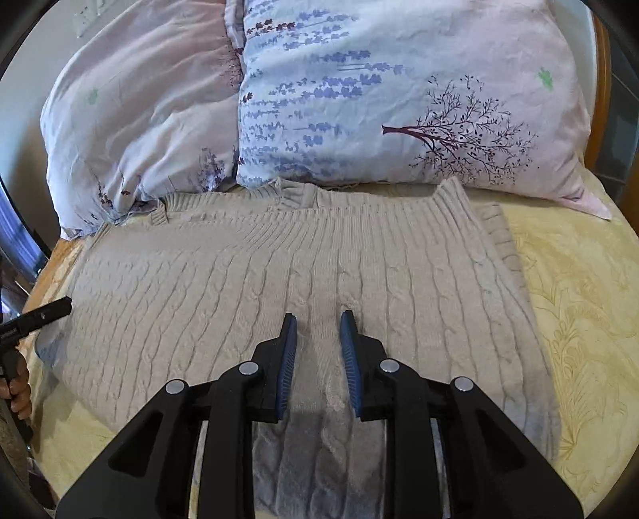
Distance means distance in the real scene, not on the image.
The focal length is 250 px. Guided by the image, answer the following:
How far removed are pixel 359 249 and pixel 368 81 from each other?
132 mm

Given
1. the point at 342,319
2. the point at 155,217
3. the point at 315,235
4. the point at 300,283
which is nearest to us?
the point at 342,319

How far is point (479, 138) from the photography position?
0.488 feet

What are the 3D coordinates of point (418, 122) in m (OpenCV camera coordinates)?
(0.077, -0.107, 0.159)

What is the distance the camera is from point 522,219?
0.546 ft

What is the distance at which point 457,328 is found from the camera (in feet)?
0.339

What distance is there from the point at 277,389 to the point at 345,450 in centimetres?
4.4

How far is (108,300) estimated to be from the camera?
0.500ft

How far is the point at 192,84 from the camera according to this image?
0.654 feet

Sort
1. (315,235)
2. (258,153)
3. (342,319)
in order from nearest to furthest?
(342,319)
(315,235)
(258,153)

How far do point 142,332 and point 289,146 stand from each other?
185 mm

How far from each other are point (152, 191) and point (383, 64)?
11.32 inches

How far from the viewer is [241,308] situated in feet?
0.437

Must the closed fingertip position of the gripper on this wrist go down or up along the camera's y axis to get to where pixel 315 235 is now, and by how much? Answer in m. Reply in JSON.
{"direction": "up", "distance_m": 0.054}

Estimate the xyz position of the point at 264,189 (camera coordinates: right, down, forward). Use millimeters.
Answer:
(-53, -69, 231)

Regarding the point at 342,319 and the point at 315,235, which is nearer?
the point at 342,319

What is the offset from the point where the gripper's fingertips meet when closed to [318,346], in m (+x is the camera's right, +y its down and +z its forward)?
(-0.002, 0.004, -0.016)

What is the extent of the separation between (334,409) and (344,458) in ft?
0.076

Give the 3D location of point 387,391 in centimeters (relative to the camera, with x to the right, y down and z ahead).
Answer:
(2.2, 4.1, 6.8)

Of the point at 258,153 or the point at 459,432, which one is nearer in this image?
the point at 459,432

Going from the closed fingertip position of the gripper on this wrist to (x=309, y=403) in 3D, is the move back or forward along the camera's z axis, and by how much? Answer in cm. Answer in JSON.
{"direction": "back", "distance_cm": 3.4}

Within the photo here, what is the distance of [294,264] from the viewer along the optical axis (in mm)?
151

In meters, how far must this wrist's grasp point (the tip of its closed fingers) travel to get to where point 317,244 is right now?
0.058

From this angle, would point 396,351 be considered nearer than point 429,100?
Yes

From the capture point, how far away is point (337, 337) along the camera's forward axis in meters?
0.115

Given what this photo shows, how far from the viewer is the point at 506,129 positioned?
135mm

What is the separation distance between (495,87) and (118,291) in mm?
353
